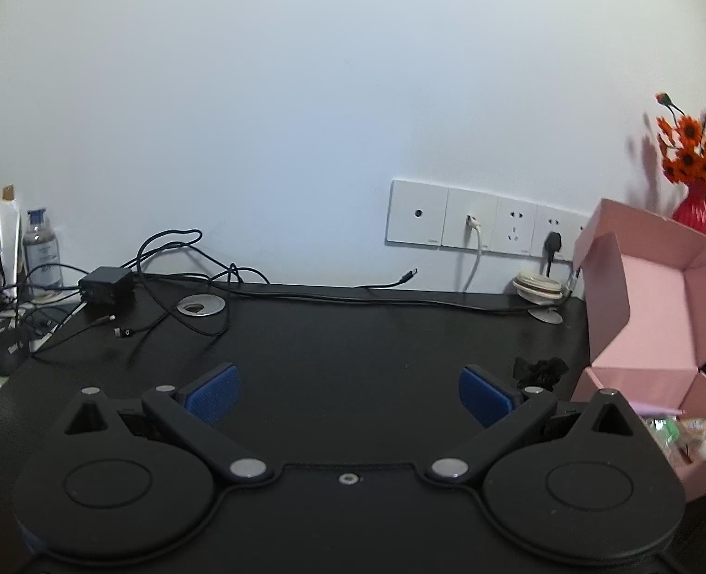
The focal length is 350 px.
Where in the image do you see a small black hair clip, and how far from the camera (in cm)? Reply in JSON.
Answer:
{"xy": [539, 373], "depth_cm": 27.0}

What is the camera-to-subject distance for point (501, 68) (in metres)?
0.428

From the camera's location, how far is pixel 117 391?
0.726 ft

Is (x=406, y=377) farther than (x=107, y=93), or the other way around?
(x=107, y=93)

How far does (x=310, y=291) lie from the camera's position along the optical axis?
1.537ft

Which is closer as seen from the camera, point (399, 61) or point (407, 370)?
point (407, 370)

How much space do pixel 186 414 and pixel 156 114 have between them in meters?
0.480

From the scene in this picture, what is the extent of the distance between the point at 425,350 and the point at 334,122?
31.8cm

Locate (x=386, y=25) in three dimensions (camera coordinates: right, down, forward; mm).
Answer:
(50, -375, 389)

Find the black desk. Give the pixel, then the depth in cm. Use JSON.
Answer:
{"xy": [348, 336], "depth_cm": 36.1}

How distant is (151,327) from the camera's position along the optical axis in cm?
31.7

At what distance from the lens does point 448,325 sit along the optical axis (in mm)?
407

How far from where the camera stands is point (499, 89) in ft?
1.448

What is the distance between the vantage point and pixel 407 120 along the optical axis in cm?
44.5

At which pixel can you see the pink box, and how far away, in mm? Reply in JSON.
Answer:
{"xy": [643, 308], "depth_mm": 231}

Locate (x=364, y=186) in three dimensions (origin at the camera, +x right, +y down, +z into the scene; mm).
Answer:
(16, -141, 469)

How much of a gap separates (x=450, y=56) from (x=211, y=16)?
1.169 feet

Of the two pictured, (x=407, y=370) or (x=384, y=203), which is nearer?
(x=407, y=370)

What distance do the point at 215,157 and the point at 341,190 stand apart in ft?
0.605

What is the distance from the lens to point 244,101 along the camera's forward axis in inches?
15.95
